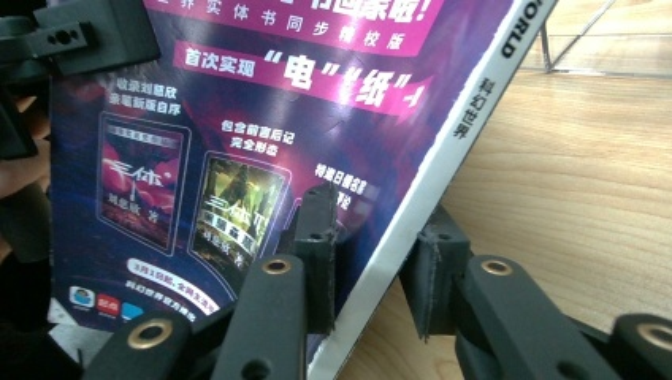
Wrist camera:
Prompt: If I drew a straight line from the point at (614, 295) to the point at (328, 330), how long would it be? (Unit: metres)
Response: 0.13m.

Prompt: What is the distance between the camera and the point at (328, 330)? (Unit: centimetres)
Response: 8cm.

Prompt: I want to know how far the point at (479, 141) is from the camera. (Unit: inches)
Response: 9in.

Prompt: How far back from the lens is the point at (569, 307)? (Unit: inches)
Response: 6in.

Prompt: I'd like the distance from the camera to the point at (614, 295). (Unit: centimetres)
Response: 14cm.

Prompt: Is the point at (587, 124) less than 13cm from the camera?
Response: No.

